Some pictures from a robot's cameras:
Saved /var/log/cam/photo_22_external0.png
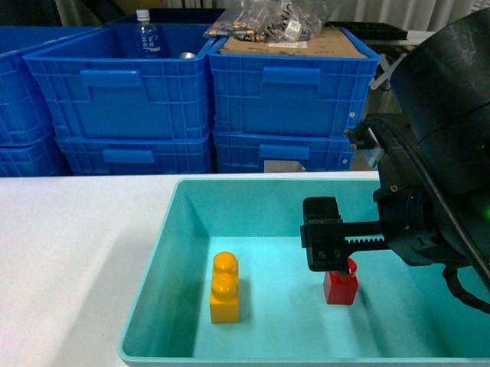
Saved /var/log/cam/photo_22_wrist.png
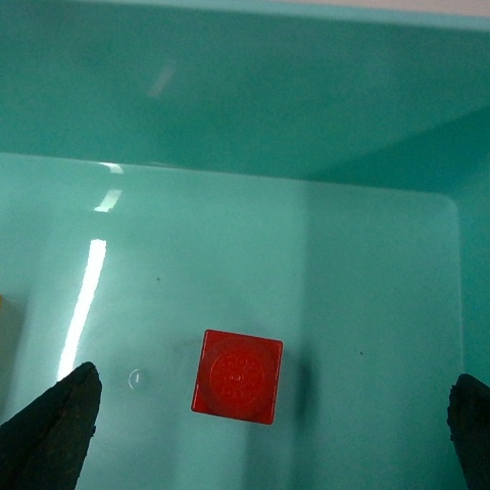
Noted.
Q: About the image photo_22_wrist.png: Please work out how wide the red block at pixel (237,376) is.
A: Something like 3 centimetres.
